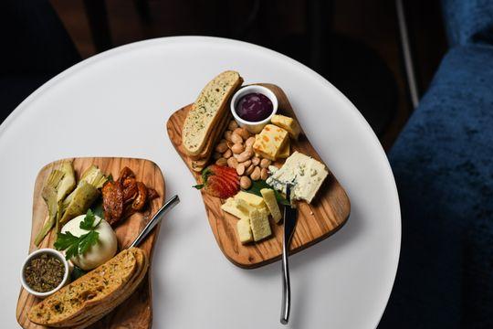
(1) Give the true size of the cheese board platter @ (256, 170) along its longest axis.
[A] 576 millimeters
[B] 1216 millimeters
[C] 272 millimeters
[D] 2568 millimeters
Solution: C
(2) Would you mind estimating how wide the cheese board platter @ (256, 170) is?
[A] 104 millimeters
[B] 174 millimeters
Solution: B
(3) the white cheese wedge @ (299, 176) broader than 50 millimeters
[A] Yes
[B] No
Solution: A
